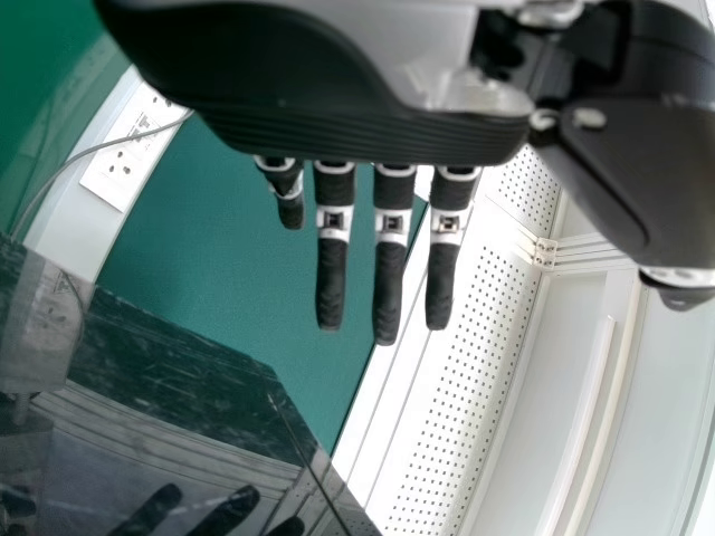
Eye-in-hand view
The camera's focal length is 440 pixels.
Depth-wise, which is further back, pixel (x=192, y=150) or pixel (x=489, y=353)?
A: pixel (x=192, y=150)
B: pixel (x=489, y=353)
B: pixel (x=489, y=353)

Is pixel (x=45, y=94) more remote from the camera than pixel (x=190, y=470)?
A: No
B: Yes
B: Yes

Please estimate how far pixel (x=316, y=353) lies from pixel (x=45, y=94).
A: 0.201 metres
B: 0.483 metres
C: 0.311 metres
B: 0.483 metres

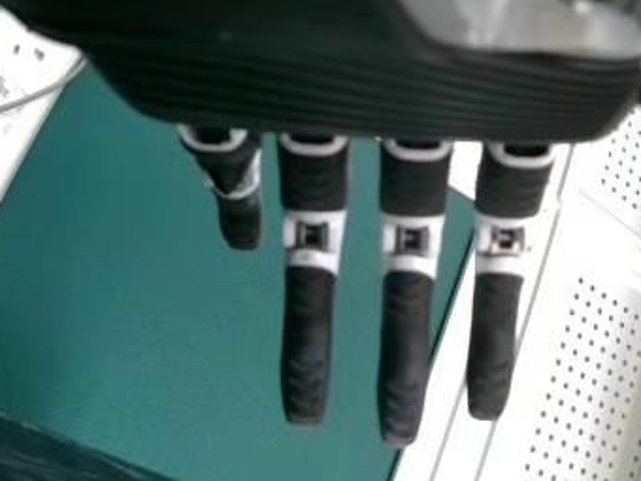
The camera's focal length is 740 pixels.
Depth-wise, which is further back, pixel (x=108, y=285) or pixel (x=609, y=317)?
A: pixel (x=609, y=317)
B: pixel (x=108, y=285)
A: pixel (x=609, y=317)

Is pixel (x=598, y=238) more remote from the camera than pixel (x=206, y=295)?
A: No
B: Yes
B: Yes

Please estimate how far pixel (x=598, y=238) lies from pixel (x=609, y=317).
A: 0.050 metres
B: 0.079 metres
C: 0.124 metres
B: 0.079 metres

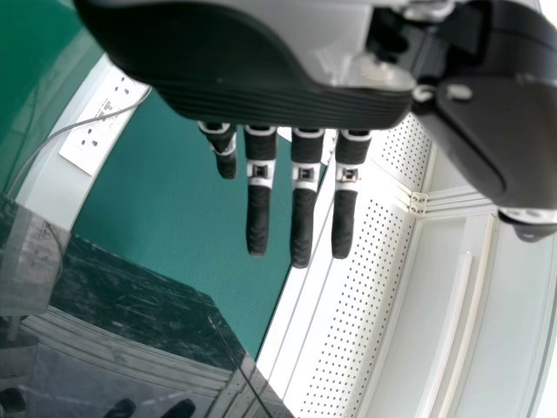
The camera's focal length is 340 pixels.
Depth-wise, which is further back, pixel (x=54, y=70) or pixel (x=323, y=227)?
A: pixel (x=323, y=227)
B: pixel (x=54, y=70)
A: pixel (x=323, y=227)

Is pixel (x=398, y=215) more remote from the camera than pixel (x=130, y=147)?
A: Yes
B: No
A: Yes

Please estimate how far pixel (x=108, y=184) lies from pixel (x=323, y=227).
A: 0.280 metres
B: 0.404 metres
B: 0.404 metres

